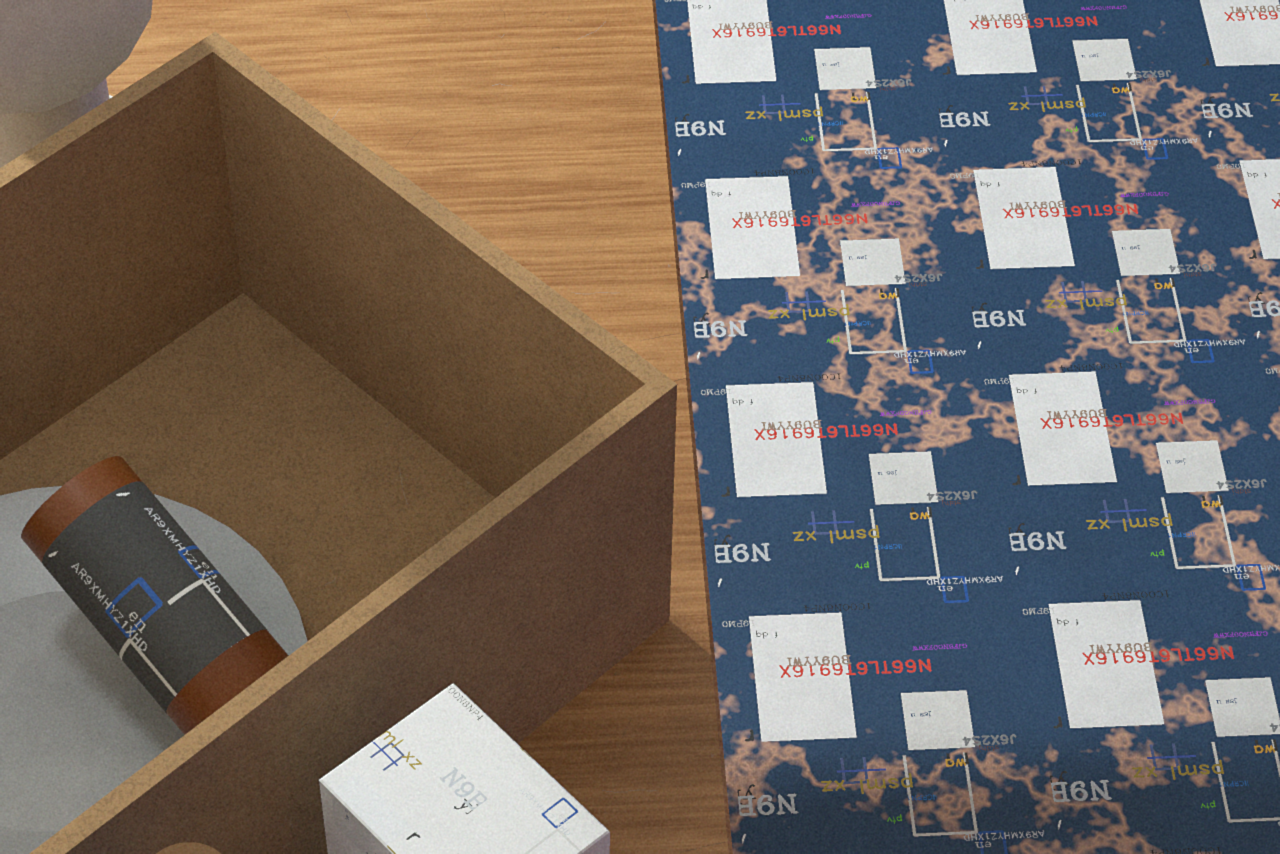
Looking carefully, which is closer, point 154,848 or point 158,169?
point 154,848

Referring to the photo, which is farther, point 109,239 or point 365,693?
point 109,239

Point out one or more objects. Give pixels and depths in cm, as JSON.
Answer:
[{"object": "bottle", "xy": [150, 592], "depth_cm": 137.9}]

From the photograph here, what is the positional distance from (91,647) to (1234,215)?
1.323m

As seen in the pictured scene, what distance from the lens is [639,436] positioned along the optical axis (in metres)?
1.357

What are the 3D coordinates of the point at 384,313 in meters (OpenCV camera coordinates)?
(-0.120, -0.053, 1.502)

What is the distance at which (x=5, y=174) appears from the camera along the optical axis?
142.8 centimetres

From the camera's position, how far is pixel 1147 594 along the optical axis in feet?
7.557

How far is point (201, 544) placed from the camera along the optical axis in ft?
4.874

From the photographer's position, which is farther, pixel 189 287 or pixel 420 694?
pixel 189 287

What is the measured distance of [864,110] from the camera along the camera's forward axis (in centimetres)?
261.0

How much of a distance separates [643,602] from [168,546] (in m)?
0.218

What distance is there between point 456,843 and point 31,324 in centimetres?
40.5

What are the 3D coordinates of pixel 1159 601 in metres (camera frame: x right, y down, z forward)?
(0.372, 0.125, 2.299)

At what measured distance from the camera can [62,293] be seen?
4.919 feet

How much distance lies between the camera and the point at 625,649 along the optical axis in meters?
1.469

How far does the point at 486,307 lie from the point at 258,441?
18.1cm

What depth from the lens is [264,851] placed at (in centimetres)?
132.2
